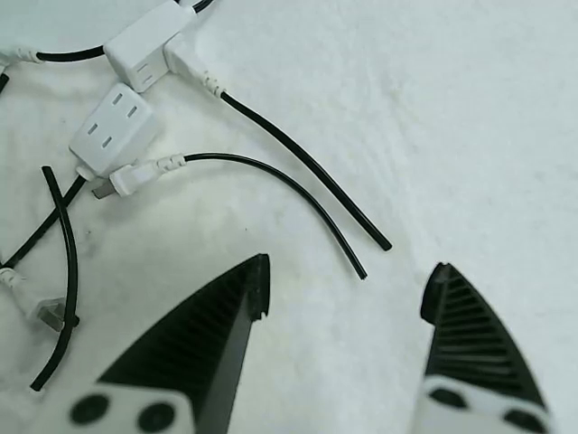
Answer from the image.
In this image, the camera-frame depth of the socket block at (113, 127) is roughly 22.4 cm.
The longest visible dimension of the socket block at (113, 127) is 4.8 cm.
